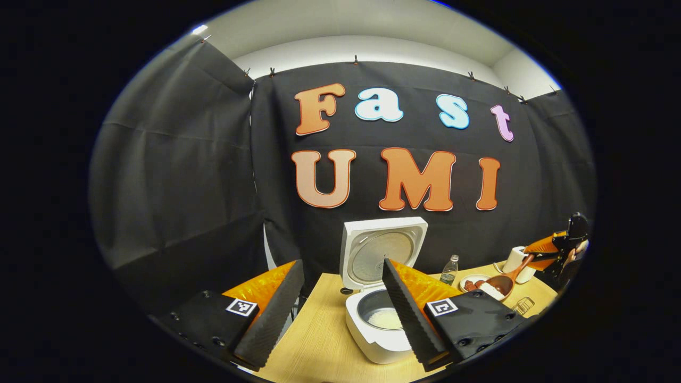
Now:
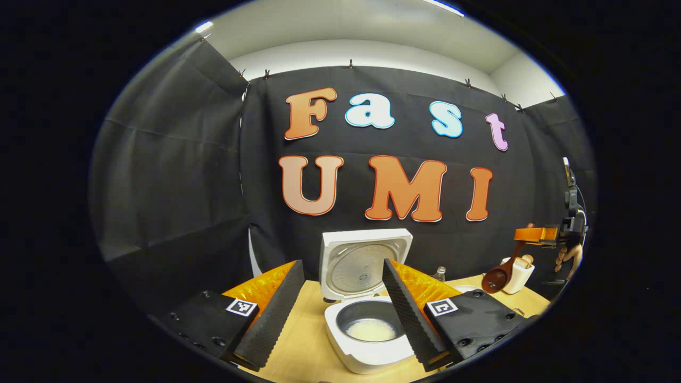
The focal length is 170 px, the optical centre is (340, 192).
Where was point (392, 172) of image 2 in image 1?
[403, 163]
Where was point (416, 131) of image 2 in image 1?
[425, 123]
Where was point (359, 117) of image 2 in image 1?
[369, 111]
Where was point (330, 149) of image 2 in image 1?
[341, 143]
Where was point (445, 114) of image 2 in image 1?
[451, 106]
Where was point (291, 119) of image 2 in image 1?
[301, 116]
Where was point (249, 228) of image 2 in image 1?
[264, 224]
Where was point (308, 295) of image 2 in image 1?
[325, 287]
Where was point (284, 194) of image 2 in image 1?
[298, 188]
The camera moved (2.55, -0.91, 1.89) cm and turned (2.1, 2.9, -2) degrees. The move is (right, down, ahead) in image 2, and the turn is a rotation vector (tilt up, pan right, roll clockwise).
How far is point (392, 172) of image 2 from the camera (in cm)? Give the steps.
Match in image 1: (403, 163)
Lens distortion: small
Corrected for the turn = (403, 163) rotated by (-2.1, -2.9, 2) degrees = (394, 172)
Disparity in x = 394 - 392 = 2 px, too small to triangulate
Depth by eye ≈ 71.5 cm
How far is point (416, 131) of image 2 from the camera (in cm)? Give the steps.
Match in image 1: (425, 123)
Lens distortion: too large to triangulate
Depth by eye ≈ 69.7 cm
